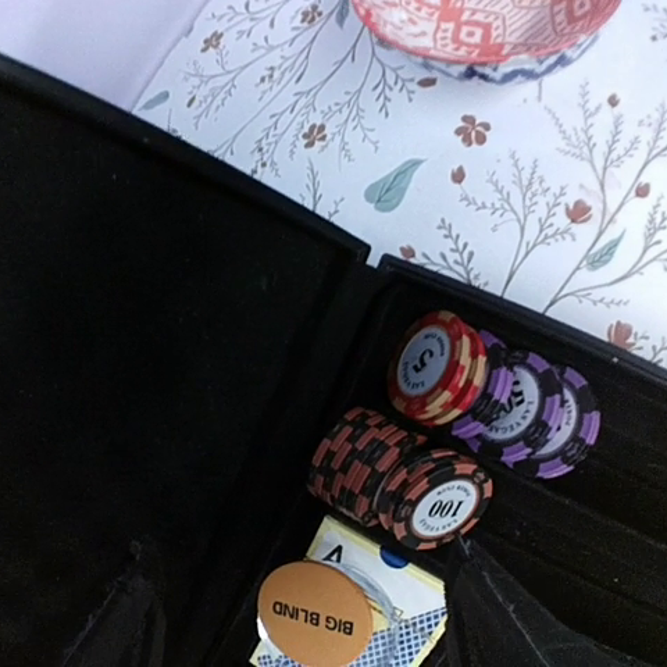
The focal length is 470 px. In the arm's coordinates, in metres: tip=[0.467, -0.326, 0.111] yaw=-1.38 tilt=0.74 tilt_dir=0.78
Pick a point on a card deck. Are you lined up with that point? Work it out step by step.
Card deck: at (412, 612)
Spot straight below the gripper: (390, 506)
Offset right in the picture ≈ 0.004 m
Offset up in the picture ≈ -0.047 m
Picture right, in the arm's axes = (cos(yaw), sin(yaw)) = (cos(-1.38), sin(-1.38)) = (0.190, -0.982)
Picture up, in the arm's axes = (-sin(yaw), cos(yaw)) = (0.982, 0.190)
Move = offset right * picture right + offset up * picture up = 0.004 * (0.190, -0.982) + (-0.047) * (0.982, 0.190) = (-0.045, -0.013) m
Goal = tip + move = (0.467, -0.326) + (-0.045, -0.013) = (0.422, -0.339) m
Distance to move = sqrt((-0.045)^2 + (-0.013)^2) = 0.047 m
Lined up (within 0.02 m)? 0.047 >= 0.02, so no
